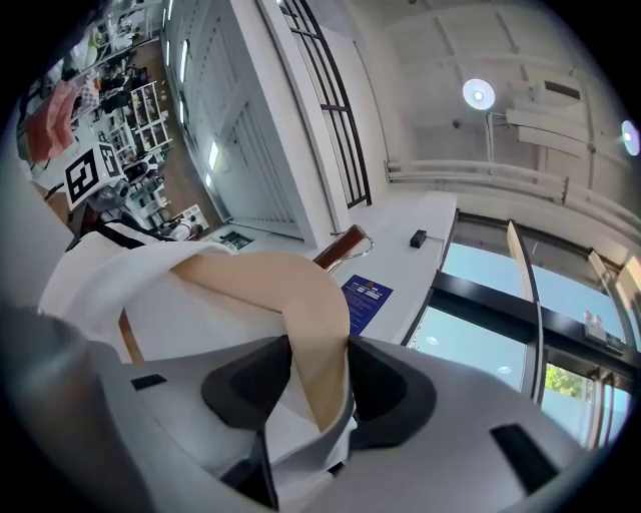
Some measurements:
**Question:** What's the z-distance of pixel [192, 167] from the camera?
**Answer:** 396 centimeters

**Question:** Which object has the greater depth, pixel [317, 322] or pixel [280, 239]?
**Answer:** pixel [280, 239]

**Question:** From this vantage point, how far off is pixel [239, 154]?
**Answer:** 217 centimeters

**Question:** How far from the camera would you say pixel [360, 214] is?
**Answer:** 202 centimeters

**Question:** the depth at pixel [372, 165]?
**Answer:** 232 centimeters

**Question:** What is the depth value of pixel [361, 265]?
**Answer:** 114 centimeters

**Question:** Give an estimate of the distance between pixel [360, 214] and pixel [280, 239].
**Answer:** 117 centimeters

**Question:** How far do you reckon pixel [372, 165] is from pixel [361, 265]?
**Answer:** 213 centimeters

